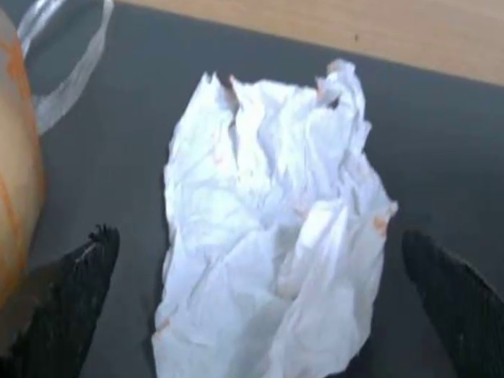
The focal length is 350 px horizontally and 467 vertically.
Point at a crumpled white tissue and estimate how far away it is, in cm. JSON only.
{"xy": [266, 270], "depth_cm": 11.5}
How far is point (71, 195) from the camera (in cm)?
13.6
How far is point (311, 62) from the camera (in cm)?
20.1
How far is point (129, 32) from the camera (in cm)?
18.8
